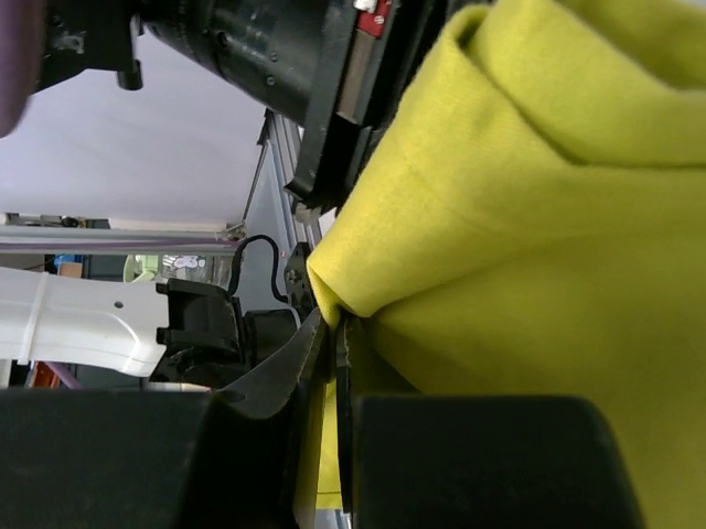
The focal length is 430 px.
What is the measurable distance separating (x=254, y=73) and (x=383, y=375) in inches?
5.32

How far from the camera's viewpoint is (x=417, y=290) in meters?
0.119

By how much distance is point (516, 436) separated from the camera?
32 millimetres

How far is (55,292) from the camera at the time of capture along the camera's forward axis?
1.013 ft

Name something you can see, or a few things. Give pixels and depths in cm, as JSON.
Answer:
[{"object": "trousers", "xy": [528, 222], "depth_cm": 9.2}]

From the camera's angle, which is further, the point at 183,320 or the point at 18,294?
the point at 183,320

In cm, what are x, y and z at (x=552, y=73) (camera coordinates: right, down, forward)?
(3.4, -3.4, 7.3)

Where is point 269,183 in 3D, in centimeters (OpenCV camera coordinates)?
(-11.5, -12.0, 59.2)

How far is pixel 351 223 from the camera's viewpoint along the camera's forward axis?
4.36 inches

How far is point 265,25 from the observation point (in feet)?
0.512

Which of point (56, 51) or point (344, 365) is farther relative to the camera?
point (56, 51)

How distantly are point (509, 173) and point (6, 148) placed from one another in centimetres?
63.7

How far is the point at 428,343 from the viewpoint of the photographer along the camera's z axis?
12.9 centimetres

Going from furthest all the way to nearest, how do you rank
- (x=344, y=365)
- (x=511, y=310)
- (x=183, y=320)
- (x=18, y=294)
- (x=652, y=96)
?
1. (x=183, y=320)
2. (x=18, y=294)
3. (x=511, y=310)
4. (x=344, y=365)
5. (x=652, y=96)

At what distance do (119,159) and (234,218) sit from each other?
0.209 metres

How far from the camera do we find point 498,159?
8.3cm

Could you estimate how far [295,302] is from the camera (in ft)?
1.533
